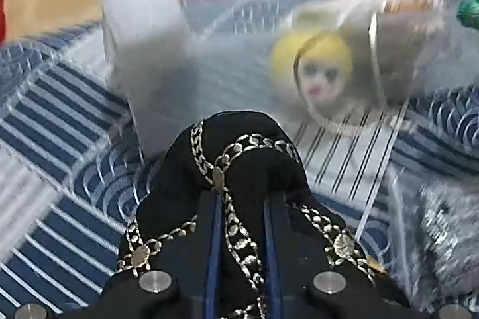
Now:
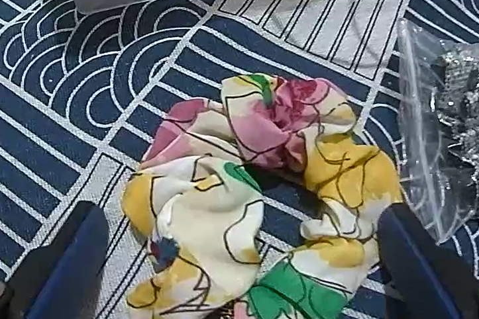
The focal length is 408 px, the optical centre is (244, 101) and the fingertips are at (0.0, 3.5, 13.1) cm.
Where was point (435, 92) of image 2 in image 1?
[415, 214]
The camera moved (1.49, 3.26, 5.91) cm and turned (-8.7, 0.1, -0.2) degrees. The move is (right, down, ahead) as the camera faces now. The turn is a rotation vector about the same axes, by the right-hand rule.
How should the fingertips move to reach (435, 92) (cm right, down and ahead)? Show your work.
Same point in image 1: (415, 214)
Lens distortion: too large to triangulate
Estimated depth ≈ 13.9 cm
Right of the camera ≈ 7.0 cm
Down from the camera ≈ -0.3 cm
From the fingertips = (right, down, depth) − fingertips = (7.0, -0.3, 13.9) − (0.0, 3.5, 13.1) = (7.0, -3.8, 0.8) cm
Between the fingers? no
